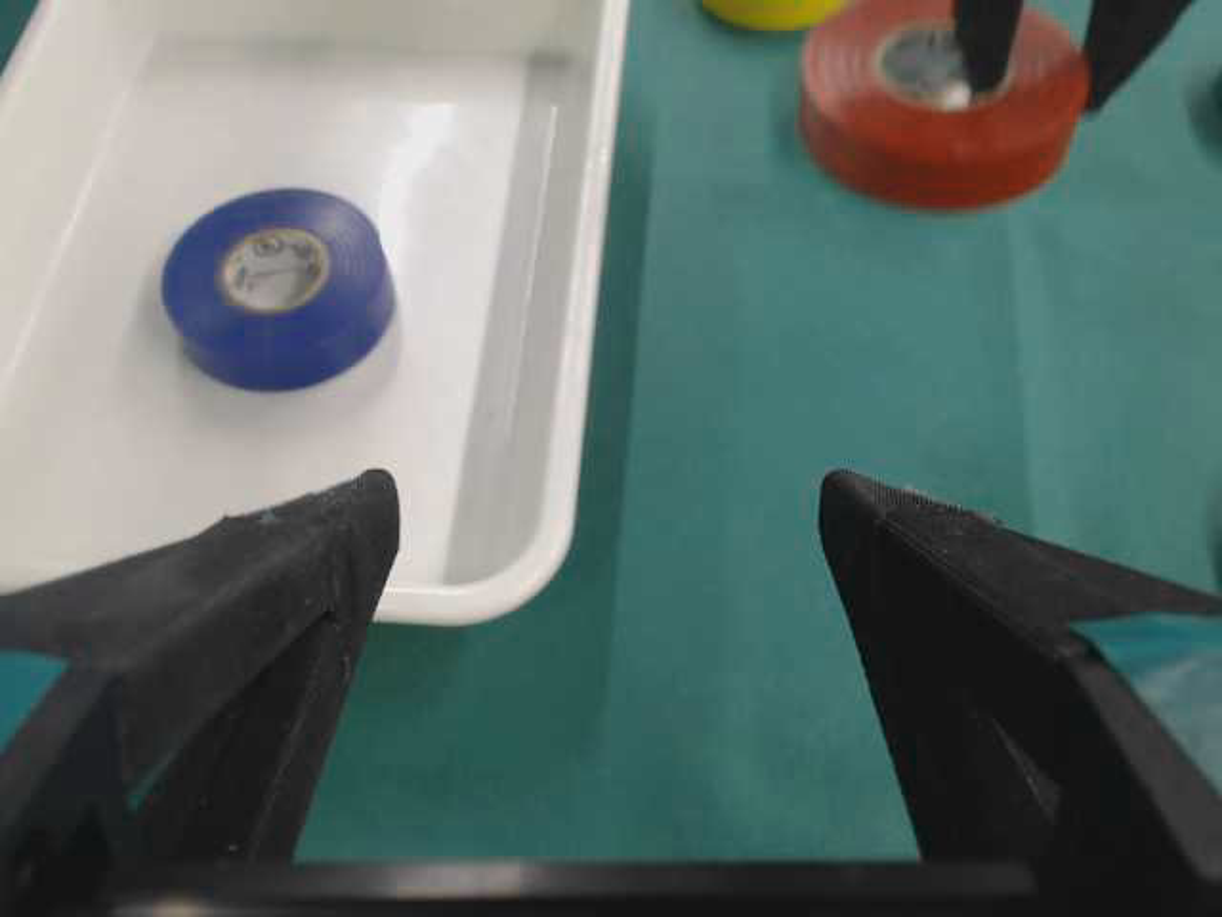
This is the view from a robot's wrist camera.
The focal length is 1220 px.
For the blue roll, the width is 7.2 centimetres.
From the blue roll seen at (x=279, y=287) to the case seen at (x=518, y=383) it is 9.0 centimetres.
